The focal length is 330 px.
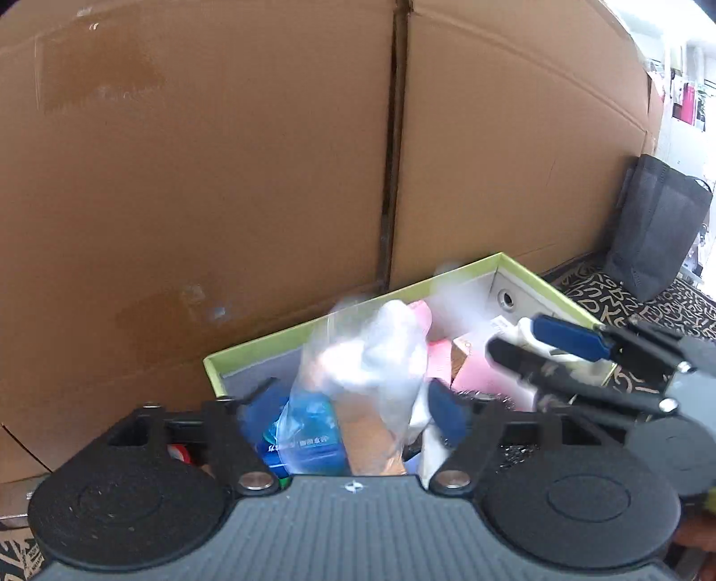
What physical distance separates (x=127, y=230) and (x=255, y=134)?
0.278 feet

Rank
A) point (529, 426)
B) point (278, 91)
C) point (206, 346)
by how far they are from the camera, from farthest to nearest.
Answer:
point (206, 346)
point (278, 91)
point (529, 426)

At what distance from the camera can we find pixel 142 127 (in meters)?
0.119

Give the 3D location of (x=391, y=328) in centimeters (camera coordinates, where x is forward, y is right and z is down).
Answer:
(19.2, 2.3, 1.5)

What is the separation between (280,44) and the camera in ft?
0.428

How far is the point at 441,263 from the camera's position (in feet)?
0.936

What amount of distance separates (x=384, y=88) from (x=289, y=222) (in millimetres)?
106

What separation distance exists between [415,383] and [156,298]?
6.30 inches

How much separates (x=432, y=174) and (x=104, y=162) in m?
0.210

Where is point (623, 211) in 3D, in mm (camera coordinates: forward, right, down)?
(432, 488, -164)

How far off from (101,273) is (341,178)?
155 millimetres

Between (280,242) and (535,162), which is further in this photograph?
(535,162)

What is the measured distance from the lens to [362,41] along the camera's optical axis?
0.150 metres

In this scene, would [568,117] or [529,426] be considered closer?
[529,426]

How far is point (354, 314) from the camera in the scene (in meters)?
0.233

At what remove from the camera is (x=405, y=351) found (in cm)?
19.0

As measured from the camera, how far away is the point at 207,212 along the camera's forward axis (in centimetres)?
16.4

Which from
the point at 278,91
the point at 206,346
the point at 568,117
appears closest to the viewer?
the point at 278,91

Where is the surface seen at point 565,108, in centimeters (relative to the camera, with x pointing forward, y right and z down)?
(25.4, 22.9, -20.8)

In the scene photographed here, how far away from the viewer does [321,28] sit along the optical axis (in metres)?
0.135

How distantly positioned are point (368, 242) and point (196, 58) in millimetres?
171

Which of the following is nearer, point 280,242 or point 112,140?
point 112,140

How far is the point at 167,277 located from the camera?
0.169 meters
